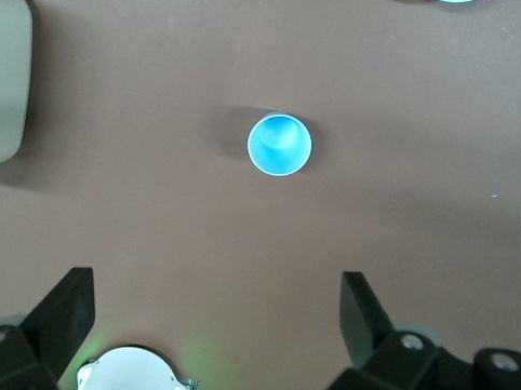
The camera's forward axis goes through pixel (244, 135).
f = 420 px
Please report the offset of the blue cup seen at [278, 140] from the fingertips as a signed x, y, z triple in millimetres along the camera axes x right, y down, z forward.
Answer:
(58, -54, 424)
